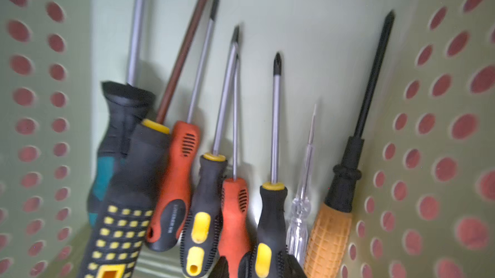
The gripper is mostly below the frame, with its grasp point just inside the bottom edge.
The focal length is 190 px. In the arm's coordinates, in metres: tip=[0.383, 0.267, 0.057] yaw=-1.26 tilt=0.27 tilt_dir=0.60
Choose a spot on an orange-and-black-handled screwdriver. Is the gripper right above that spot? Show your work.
Orange-and-black-handled screwdriver: at (234, 243)
Spot straight below the gripper: (265, 240)
Error right in the image ≈ -0.019 m
Error up in the image ≈ -0.004 m
Image right, in the arm's axes = (cos(yaw), sin(yaw)) = (cos(-1.26), sin(-1.26)) = (0.306, -0.952)
Image up, in the arm's axes = (-sin(yaw), cos(yaw)) = (0.952, 0.306)
Move = error right × image right + error up × image up = -0.019 × (0.306, -0.952) + (-0.004) × (0.952, 0.306) = (-0.010, 0.017) m
Target = tip + move = (0.383, 0.267) + (-0.010, 0.017) = (0.373, 0.284) m
Length of the move = √((-0.010)² + 0.017²) = 0.01972 m
Lined up (within 0.02 m)? 0.01972 < 0.02, so yes
